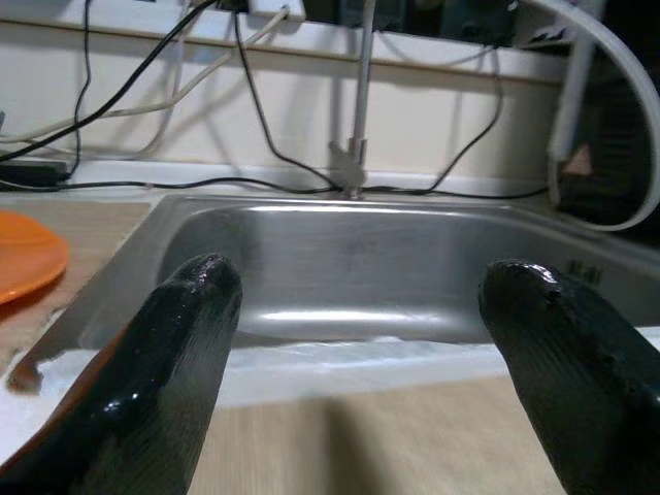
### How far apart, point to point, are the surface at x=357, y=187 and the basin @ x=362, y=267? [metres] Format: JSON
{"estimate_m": 0.12}

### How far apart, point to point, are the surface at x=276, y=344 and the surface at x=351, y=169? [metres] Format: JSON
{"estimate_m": 0.42}

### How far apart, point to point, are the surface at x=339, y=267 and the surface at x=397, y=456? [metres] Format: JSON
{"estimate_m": 0.47}

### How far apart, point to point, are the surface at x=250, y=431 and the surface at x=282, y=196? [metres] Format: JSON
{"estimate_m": 0.51}

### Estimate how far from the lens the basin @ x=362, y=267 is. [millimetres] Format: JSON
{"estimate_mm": 622}

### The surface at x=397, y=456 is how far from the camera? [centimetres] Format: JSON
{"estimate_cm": 14}

